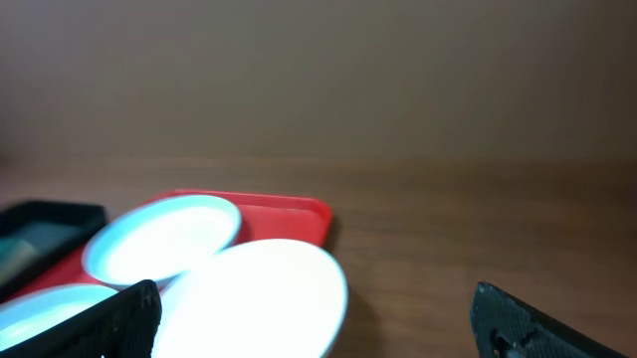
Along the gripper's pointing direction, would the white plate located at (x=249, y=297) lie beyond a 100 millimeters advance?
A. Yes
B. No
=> A
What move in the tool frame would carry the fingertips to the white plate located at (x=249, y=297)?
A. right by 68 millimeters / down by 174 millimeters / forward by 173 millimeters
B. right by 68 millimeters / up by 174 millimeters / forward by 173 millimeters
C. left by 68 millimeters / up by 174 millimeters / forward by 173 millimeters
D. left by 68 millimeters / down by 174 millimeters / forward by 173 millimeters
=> D
